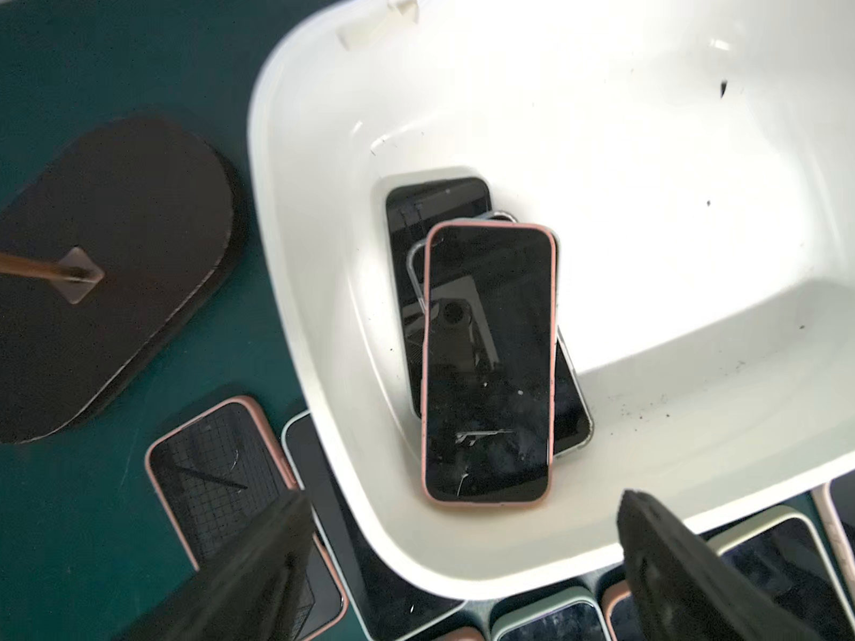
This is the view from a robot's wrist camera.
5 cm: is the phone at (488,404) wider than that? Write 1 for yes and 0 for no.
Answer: 1
